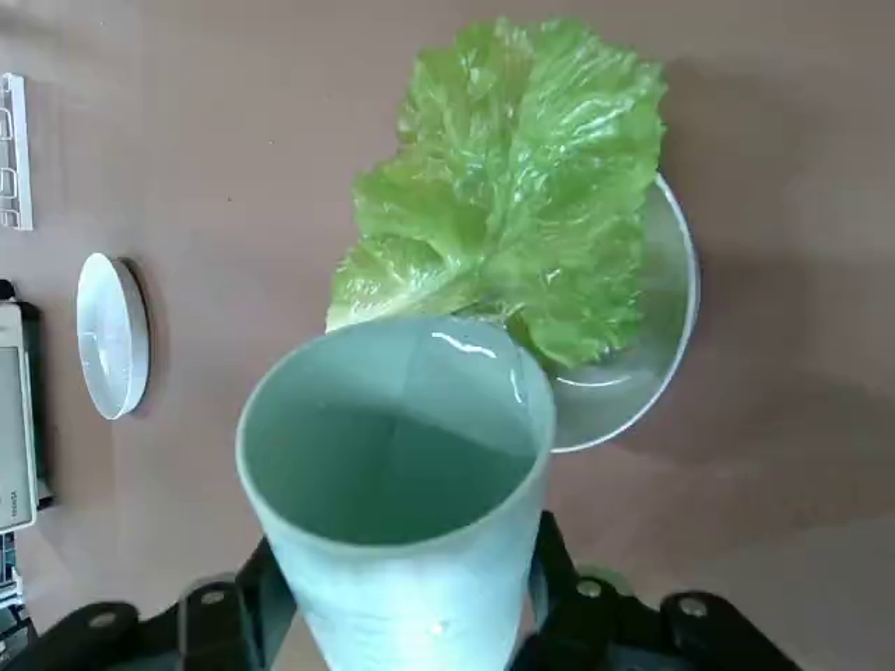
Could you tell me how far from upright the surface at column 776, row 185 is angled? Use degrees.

90°

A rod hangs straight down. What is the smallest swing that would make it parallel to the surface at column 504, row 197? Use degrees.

69°

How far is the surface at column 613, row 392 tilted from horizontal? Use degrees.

31°

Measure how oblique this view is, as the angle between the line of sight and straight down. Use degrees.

41°

